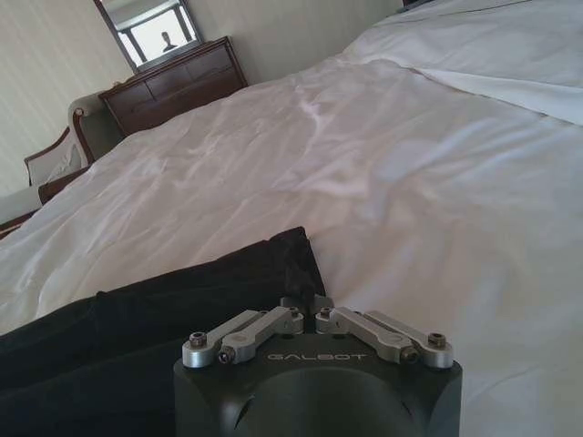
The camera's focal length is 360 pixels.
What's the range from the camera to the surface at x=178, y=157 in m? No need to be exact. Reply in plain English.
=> Roughly 0.89 meters from the viewpoint.
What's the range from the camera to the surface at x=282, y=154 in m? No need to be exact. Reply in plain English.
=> Roughly 0.63 meters from the viewpoint.
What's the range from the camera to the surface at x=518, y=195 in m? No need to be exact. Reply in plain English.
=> Roughly 0.31 meters from the viewpoint.
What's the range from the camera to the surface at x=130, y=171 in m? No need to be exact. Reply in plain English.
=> Roughly 0.93 meters from the viewpoint.
